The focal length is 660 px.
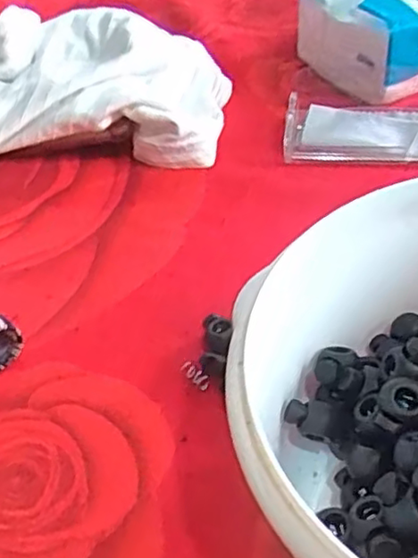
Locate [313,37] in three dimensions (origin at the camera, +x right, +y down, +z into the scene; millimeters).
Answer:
(67, -152, 424)

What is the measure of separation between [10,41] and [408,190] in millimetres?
275

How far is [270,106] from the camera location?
0.419 meters

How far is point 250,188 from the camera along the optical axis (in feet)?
1.180

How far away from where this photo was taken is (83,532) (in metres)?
0.229

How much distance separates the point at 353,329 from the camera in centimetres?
25.5

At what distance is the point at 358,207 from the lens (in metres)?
0.224

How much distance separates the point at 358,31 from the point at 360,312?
8.12 inches

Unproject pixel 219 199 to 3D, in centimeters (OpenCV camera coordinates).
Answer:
(0.6, -4.3, 35.9)

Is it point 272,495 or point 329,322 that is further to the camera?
point 329,322

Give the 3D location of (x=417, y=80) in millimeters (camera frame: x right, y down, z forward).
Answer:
(121, -114, 384)

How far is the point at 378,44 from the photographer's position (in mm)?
375

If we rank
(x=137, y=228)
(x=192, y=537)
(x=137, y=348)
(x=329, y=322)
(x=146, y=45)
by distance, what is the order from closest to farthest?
(x=192, y=537) < (x=329, y=322) < (x=137, y=348) < (x=137, y=228) < (x=146, y=45)

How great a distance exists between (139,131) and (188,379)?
17.0cm

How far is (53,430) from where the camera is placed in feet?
0.857

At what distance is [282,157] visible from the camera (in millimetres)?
373

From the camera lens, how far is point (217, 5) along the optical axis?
54.5 centimetres

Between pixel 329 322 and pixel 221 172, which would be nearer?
pixel 329 322

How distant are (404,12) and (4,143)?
0.235 metres

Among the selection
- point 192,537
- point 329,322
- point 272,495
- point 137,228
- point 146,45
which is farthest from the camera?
point 146,45

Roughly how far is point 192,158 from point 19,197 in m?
0.102
